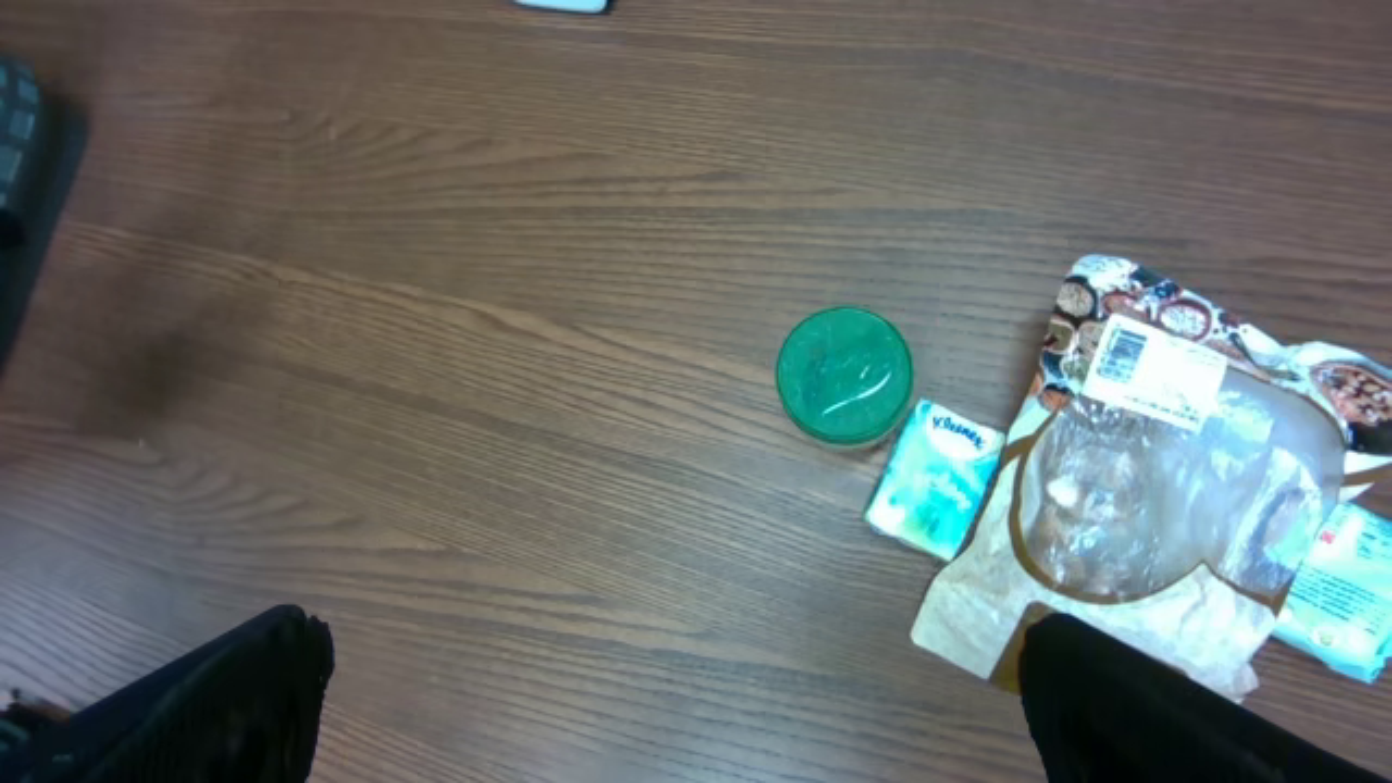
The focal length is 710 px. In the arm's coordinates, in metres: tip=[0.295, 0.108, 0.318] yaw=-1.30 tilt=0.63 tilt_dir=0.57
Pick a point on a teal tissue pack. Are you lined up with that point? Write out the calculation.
Teal tissue pack: pixel (945, 457)
Where the gripper would land if lowered vertically: (811, 539)
Offset right in the image ≈ 0.073 m
Offset up in the image ≈ 0.045 m
Image right, in the arm's axes = (cos(yaw), sin(yaw)) = (cos(-1.30), sin(-1.30)) = (0.267, -0.964)
Image up, in the arm's axes = (-sin(yaw), cos(yaw)) = (0.964, 0.267)
Move = offset right × image right + offset up × image up = 0.073 × (0.267, -0.964) + 0.045 × (0.964, 0.267) = (0.063, -0.058) m
Goal = tip + move = (0.295, 0.108) + (0.063, -0.058) = (0.358, 0.050) m
Distance to move = √(0.063² + (-0.058)²) = 0.086 m
Lined up (within 0.02 m)? 0.086 ≥ 0.02, so no
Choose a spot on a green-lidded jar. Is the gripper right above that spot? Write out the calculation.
Green-lidded jar: pixel (842, 370)
Where the gripper would land if lowered vertically: (811, 539)
Offset right in the image ≈ 0.021 m
Offset up in the image ≈ 0.084 m
Image right, in the arm's axes = (cos(yaw), sin(yaw)) = (cos(-1.30), sin(-1.30)) = (0.267, -0.964)
Image up, in the arm's axes = (-sin(yaw), cos(yaw)) = (0.964, 0.267)
Move = offset right × image right + offset up × image up = 0.021 × (0.267, -0.964) + 0.084 × (0.964, 0.267) = (0.087, 0.002) m
Goal = tip + move = (0.295, 0.108) + (0.087, 0.002) = (0.382, 0.110) m
Distance to move = √(0.087² + 0.002²) = 0.087 m
Lined up (within 0.02 m)? 0.087 ≥ 0.02, so no
